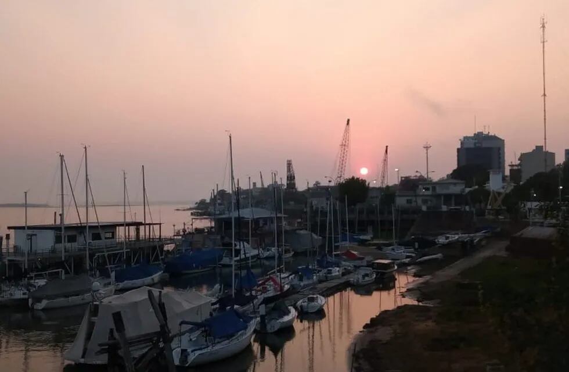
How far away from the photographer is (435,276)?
49094 millimetres

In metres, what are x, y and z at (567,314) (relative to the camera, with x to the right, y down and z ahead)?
(3.56, 1.62, 6.84)

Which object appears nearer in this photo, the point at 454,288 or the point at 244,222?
the point at 454,288

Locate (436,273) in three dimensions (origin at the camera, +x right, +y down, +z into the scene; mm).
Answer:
(14357, 8231, 51156)

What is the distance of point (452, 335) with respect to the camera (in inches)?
1065

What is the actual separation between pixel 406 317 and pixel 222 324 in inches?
505

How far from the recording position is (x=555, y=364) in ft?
20.9

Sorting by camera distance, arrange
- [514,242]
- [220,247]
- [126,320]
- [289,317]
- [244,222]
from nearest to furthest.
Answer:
1. [126,320]
2. [289,317]
3. [514,242]
4. [220,247]
5. [244,222]

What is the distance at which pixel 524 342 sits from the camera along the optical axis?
683 centimetres

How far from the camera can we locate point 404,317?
32281 millimetres

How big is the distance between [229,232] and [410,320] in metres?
47.0

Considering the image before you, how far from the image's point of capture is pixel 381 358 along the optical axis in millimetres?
24281

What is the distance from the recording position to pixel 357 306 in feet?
128

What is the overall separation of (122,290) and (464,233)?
50203mm

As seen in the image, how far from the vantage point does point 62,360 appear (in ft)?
83.8

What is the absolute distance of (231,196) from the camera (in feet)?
146

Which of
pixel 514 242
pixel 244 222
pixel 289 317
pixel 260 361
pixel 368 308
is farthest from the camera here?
pixel 244 222

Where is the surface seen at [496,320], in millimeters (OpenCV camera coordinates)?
(3091, 1958, 7910)

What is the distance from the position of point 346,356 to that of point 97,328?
487 inches

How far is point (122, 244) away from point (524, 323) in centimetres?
5323

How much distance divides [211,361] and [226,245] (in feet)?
139

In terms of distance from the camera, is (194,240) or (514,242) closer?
(514,242)

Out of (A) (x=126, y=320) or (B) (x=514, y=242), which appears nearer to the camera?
(A) (x=126, y=320)
